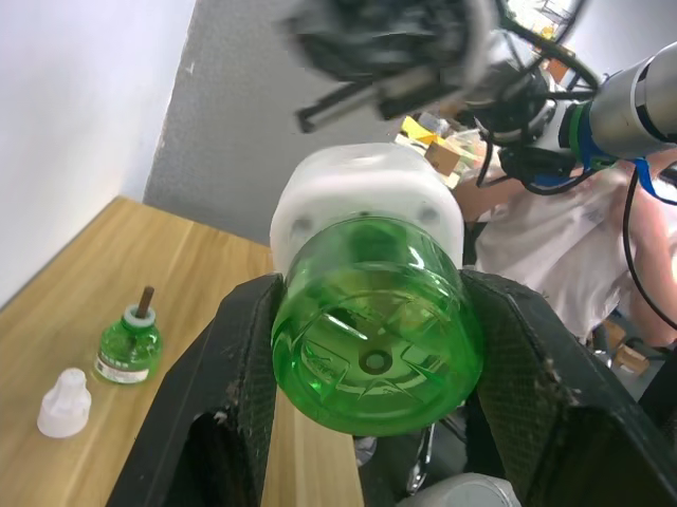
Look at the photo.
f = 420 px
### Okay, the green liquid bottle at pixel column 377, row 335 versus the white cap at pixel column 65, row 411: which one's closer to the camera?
Of the green liquid bottle at pixel column 377, row 335 and the white cap at pixel column 65, row 411, nearest the camera position is the green liquid bottle.

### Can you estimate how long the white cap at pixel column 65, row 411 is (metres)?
The longest side of the white cap at pixel column 65, row 411 is approximately 0.043 metres.

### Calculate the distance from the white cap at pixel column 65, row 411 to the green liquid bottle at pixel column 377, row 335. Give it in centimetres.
The 3D distance between the white cap at pixel column 65, row 411 and the green liquid bottle at pixel column 377, row 335 comes to 24.7 centimetres.

